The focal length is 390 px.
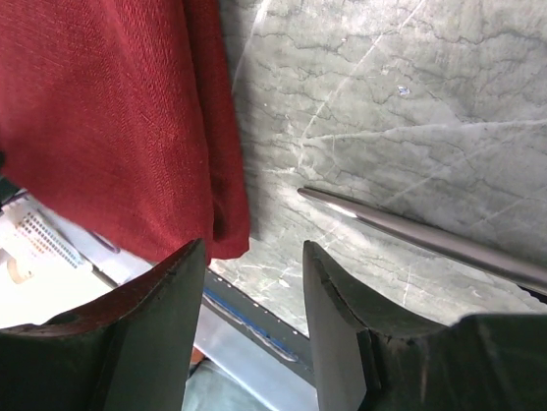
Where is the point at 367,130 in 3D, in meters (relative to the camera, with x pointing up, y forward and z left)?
(0.025, 0.128, -0.031)

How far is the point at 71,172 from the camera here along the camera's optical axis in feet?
0.72

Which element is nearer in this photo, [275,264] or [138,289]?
[138,289]

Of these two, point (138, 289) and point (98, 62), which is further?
point (98, 62)

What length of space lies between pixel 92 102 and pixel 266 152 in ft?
0.30

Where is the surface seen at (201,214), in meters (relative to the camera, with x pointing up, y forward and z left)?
(-0.004, 0.182, 0.034)

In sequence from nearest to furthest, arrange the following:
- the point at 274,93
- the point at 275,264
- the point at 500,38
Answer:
1. the point at 500,38
2. the point at 274,93
3. the point at 275,264

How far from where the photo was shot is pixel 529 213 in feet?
0.37

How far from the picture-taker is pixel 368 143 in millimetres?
131

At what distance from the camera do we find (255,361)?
511mm

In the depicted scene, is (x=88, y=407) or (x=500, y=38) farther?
(x=500, y=38)

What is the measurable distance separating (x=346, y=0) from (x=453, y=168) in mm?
58

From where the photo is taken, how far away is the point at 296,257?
0.743 ft

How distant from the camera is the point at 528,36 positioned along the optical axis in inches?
3.25

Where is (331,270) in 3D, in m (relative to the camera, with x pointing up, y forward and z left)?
(-0.019, 0.110, -0.016)

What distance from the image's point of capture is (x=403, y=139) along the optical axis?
12.1 cm

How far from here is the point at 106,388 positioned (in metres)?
0.06

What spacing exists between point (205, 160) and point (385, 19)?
0.09 meters

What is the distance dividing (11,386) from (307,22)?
10.9 centimetres

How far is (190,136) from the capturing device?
15.4 centimetres

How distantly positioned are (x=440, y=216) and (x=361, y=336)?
0.09 meters

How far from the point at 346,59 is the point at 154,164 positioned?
0.306 feet

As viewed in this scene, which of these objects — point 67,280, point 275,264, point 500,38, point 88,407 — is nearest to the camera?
point 88,407
